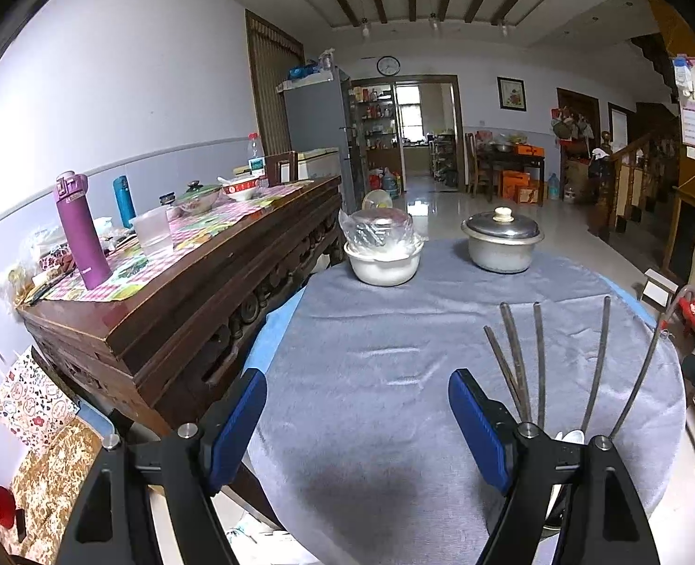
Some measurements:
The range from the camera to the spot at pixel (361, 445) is 0.30 metres.
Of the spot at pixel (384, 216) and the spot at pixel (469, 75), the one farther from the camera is the spot at pixel (469, 75).
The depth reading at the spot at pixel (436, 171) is 4.65 metres.
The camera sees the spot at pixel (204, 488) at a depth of 0.05 metres.
